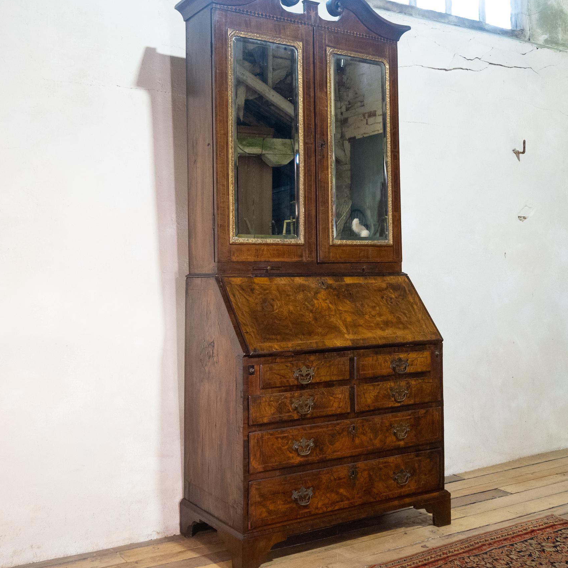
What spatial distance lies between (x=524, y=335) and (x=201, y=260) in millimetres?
2311

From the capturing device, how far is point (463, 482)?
12.4ft

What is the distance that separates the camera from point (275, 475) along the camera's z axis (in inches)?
105

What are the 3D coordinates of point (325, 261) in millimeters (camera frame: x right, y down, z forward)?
(181, -96, 3010)

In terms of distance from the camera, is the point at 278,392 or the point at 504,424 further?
the point at 504,424

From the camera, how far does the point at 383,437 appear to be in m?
2.91

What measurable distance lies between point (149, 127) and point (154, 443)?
4.57 feet

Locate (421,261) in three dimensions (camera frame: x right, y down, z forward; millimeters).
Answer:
(771, -126, 3882)

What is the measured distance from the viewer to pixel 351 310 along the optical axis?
2948 millimetres

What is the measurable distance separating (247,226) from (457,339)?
68.4 inches

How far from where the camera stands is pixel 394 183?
3.21 meters

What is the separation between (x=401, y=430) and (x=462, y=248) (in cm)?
147

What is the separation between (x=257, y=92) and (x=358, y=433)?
1.46m

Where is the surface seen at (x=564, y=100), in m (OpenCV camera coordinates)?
(1.84, -1.21, 4.49)

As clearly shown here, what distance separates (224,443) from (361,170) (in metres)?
1.33

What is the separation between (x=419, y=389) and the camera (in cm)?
303

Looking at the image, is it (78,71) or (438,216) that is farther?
(438,216)

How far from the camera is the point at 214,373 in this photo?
2.81 metres

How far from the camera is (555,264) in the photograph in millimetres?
4433

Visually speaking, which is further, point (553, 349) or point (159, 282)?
point (553, 349)

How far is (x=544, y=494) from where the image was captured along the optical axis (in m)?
3.55
